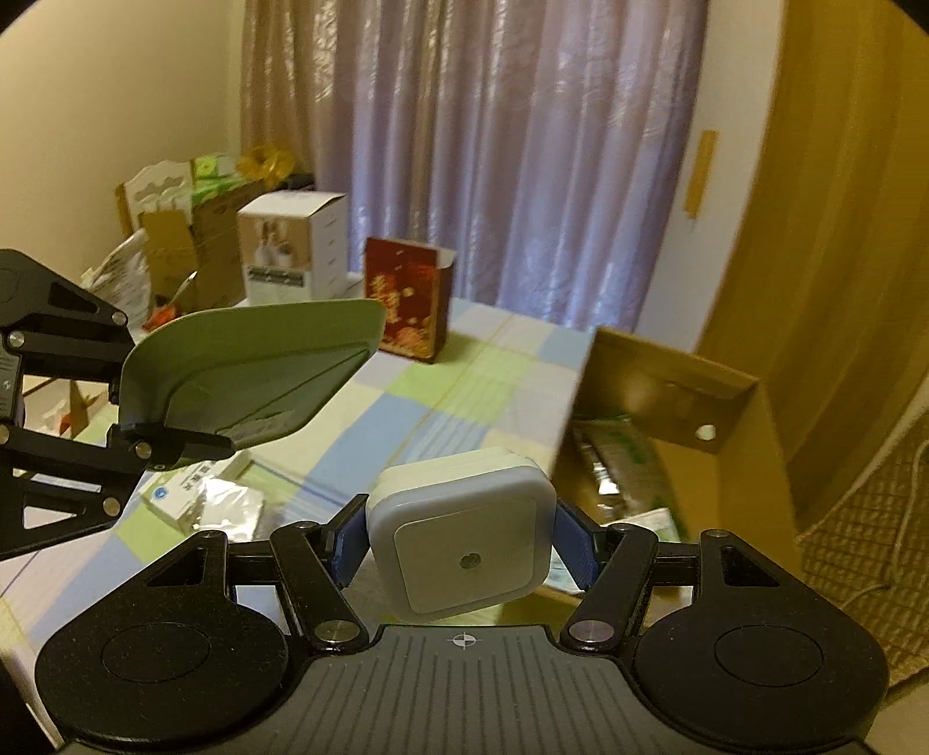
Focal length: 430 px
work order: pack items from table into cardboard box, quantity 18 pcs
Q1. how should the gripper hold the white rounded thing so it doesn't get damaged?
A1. gently, by its sides

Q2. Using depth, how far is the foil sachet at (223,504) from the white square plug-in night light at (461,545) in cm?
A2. 31.5 cm

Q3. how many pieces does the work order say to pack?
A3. 18 pcs

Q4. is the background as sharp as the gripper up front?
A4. no, it's a bit softer

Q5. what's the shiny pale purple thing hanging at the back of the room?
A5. it's a curtain.

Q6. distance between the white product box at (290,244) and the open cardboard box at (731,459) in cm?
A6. 64.5 cm

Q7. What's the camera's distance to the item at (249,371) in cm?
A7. 14.1 cm

